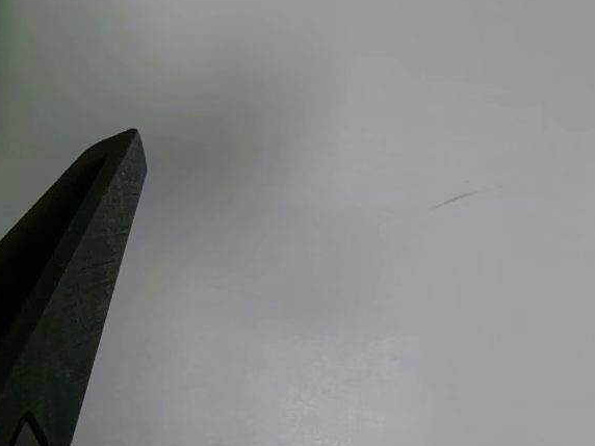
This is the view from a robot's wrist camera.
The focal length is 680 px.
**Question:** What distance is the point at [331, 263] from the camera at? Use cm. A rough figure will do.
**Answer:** Depth: 30cm.

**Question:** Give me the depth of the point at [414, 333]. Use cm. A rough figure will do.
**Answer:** Roughly 30cm.

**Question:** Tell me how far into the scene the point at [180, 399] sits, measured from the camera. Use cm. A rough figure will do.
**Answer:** That's 28cm.

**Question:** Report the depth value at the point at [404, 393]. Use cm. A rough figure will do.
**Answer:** It's about 30cm away.

